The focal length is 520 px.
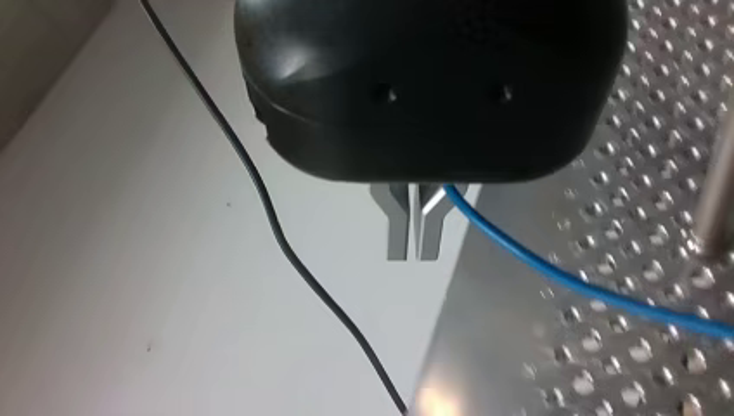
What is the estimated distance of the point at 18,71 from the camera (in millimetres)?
1904

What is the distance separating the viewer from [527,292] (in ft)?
0.855

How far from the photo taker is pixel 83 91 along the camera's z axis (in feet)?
5.348

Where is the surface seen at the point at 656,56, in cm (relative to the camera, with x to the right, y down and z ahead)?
(16.6, -9.8, 30.9)

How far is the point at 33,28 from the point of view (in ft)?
6.331

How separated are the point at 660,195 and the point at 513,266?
80 mm

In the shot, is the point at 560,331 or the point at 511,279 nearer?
the point at 560,331

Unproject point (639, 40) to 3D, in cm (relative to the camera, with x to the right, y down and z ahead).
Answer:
(16.1, -11.1, 32.0)

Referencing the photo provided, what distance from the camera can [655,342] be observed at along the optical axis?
0.749 feet

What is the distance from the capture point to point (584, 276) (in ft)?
0.835

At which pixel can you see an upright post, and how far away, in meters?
(715,186), 0.206 meters

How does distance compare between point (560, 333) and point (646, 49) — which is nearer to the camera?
point (560, 333)

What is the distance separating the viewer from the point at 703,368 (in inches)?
8.52

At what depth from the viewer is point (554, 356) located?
0.240 m

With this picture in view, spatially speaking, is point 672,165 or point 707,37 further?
point 707,37

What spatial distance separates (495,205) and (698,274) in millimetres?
102

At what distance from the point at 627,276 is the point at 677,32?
16.5cm

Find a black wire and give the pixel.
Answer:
(286,252)

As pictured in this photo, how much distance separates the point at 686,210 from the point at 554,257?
0.212 ft
